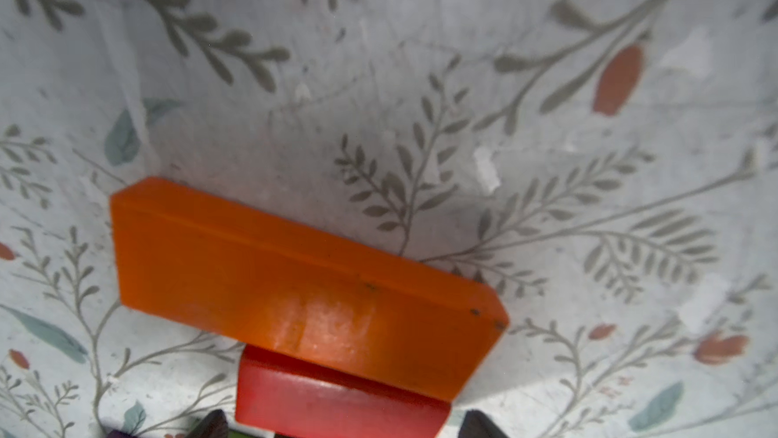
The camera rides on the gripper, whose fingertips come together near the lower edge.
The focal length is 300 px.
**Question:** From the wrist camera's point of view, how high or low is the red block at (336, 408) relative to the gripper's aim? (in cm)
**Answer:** 1.3 up

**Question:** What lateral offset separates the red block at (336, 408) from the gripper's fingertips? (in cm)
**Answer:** 0.4 left

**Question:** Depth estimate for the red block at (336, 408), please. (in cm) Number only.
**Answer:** 8.6

